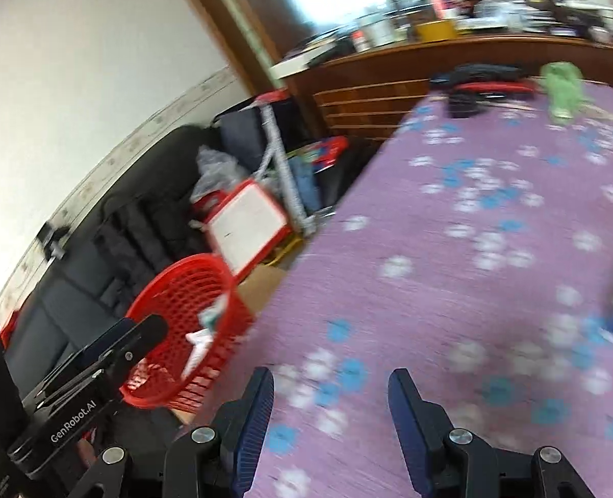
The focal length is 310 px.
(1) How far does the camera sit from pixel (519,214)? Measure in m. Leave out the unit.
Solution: 0.256
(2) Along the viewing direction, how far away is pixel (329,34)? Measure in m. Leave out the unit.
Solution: 0.963
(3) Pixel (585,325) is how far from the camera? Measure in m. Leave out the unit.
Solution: 0.155
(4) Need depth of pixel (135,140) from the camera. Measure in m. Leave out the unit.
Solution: 1.222
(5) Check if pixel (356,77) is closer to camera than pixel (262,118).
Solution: yes
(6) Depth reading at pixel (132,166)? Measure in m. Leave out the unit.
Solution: 1.172
